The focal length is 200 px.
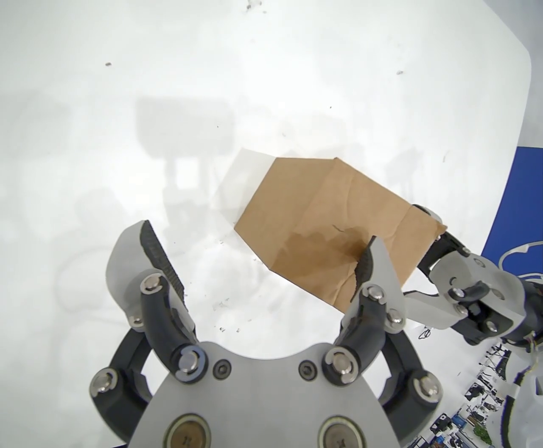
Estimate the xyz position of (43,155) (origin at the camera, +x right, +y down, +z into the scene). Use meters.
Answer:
(-0.141, -0.047, 0.119)

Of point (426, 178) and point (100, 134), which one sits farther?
point (426, 178)

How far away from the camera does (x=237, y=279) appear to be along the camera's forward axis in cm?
21.4

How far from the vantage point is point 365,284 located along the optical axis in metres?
0.089

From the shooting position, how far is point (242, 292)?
0.725 feet

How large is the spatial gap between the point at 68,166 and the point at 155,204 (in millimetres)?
59

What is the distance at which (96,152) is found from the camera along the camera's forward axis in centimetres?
13.1

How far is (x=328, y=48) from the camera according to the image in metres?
0.174

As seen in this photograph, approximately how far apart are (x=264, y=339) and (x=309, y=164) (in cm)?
22.1

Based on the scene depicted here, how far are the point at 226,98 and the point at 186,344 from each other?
16.6 centimetres

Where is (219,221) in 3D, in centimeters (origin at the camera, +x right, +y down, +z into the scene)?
(-4.0, -0.7, 18.5)

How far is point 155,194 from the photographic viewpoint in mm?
156

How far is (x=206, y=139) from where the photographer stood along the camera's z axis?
158 millimetres

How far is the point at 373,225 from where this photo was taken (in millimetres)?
118

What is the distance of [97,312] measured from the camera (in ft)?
0.529

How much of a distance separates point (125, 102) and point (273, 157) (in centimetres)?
11.8

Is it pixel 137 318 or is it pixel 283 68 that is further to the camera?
pixel 283 68

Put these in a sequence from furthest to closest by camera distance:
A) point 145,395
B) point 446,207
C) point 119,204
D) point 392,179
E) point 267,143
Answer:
point 446,207, point 392,179, point 267,143, point 119,204, point 145,395

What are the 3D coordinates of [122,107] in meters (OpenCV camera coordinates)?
(-0.095, -0.081, 0.130)

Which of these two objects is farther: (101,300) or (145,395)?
(101,300)

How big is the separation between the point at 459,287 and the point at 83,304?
31.5 centimetres

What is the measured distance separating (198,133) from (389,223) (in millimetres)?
148

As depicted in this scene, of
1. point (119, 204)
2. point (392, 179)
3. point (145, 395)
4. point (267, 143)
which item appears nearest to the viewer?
point (145, 395)
